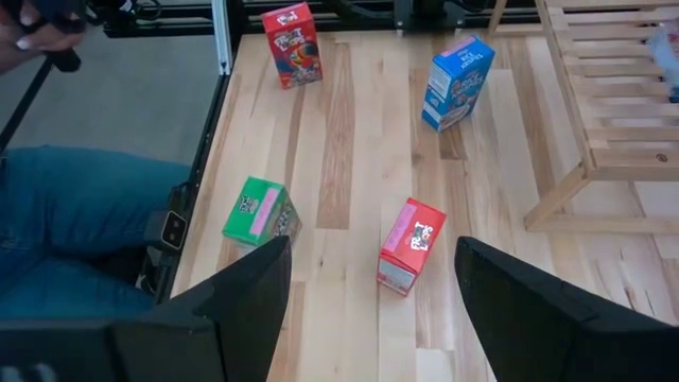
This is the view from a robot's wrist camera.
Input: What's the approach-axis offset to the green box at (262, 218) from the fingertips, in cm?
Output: About 23.5 centimeters.
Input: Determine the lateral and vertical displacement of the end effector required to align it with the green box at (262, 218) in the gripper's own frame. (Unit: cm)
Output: Left by 9.7 centimeters / down by 9.6 centimeters.
